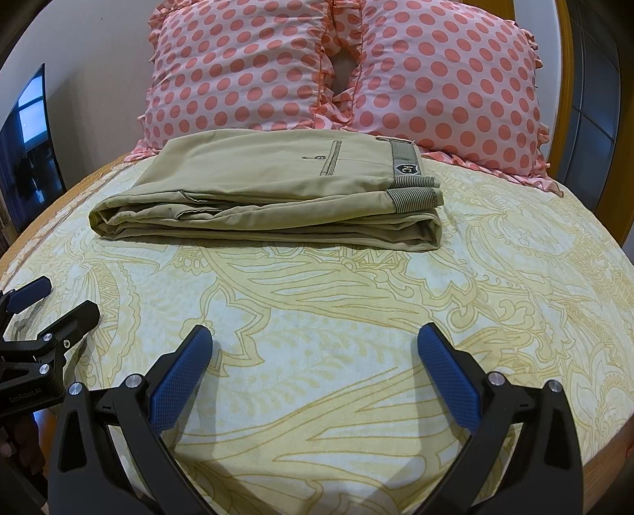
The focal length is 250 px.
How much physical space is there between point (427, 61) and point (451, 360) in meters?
0.424

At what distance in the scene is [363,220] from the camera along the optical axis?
0.538 ft

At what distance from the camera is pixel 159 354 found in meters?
0.102

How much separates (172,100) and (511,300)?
1.972 feet

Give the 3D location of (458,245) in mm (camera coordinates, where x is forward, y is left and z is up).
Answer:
(166, -107, 9)

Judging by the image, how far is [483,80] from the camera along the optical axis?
0.258 metres

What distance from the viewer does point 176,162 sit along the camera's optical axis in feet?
0.878

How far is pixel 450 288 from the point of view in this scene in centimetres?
13.5

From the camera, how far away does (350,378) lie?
0.098 metres

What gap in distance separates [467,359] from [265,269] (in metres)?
0.122

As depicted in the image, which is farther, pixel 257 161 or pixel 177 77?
pixel 177 77

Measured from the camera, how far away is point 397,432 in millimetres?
78

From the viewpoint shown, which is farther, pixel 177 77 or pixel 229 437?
pixel 177 77

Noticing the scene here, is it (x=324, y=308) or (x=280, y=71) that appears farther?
(x=280, y=71)

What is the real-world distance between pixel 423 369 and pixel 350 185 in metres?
0.127

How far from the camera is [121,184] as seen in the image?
11.83 inches

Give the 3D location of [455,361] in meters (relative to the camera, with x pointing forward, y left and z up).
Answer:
(0.074, -0.050, -0.038)

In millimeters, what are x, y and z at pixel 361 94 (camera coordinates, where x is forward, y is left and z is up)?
(367, -79, 290)

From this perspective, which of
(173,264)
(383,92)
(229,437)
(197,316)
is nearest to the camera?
(229,437)

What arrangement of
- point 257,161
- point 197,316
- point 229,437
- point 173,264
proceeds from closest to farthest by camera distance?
point 229,437
point 197,316
point 173,264
point 257,161

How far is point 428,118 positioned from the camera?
0.323 metres

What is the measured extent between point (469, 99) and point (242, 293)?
423 millimetres

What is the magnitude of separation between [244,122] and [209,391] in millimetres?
426
